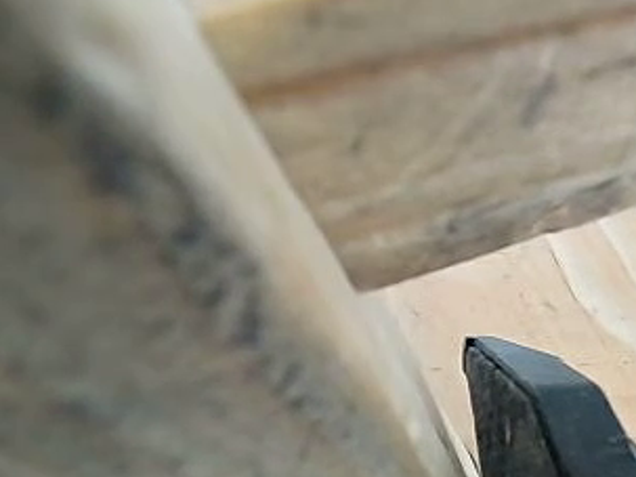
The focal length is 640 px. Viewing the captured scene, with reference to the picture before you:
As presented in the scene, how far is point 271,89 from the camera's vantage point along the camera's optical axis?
0.05 m

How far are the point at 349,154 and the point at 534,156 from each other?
16mm

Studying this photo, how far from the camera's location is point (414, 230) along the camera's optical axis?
0.185 ft

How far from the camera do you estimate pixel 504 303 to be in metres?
0.16

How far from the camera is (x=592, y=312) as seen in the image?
0.15 meters

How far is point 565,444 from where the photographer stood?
0.06 m

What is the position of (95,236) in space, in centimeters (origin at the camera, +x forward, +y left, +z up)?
(3.9, 1.3, 0.0)

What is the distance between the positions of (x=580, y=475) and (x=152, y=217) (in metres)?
0.05

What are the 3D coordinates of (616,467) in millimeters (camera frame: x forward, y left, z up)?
(59, -29, -22)

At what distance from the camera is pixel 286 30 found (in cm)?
4.4

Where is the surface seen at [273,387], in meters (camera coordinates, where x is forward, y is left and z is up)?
(0.051, 0.004, -0.012)

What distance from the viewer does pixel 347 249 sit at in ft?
0.18

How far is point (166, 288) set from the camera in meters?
0.04

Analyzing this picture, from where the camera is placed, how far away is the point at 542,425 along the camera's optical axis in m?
0.06

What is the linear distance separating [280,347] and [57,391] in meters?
0.02

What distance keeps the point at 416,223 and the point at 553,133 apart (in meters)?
0.01
